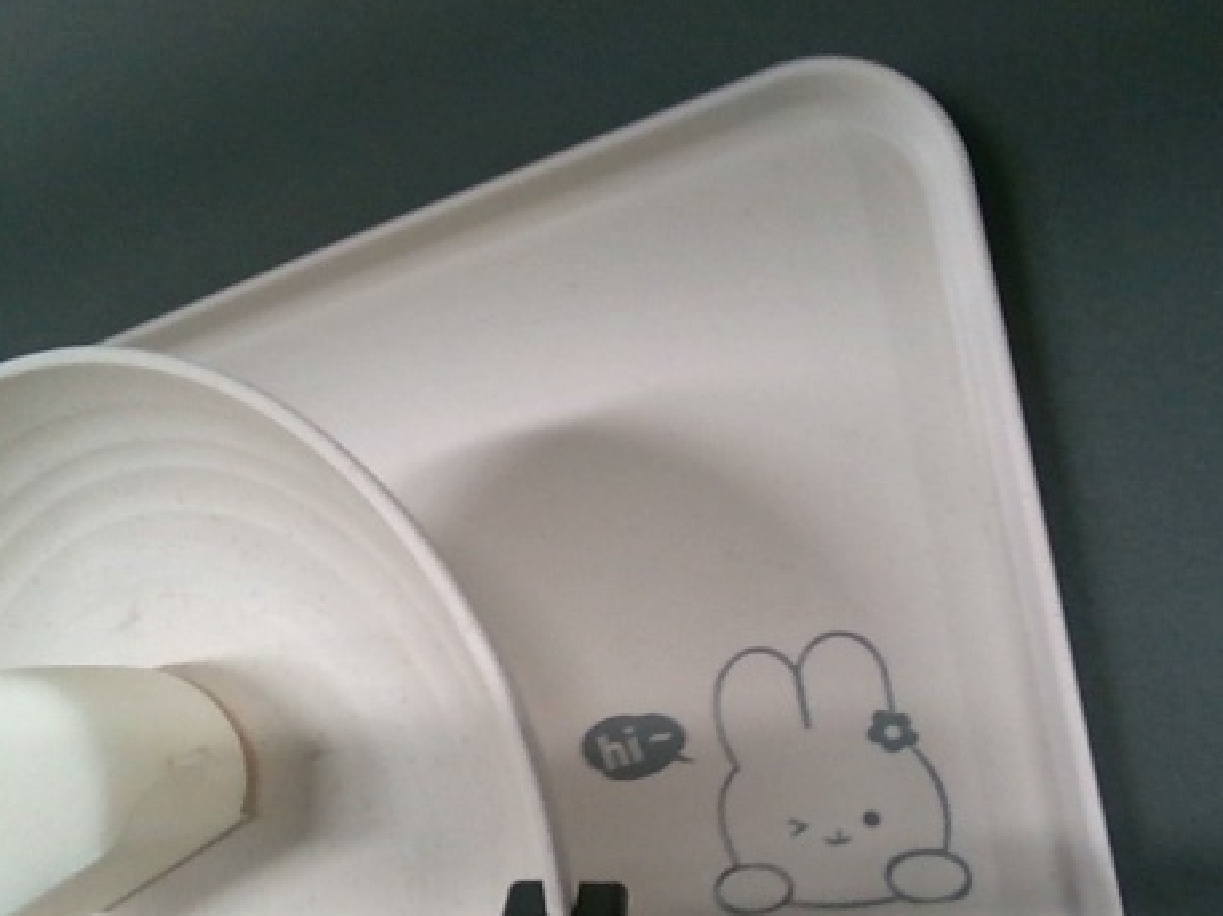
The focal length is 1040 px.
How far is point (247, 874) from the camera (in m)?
0.19
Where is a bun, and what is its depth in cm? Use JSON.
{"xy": [46, 805], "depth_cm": 15.9}
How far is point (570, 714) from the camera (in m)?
0.25
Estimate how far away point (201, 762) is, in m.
0.18
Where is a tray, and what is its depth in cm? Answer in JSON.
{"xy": [901, 431], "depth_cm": 21.9}
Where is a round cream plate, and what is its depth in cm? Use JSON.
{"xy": [102, 511], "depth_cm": 18.8}
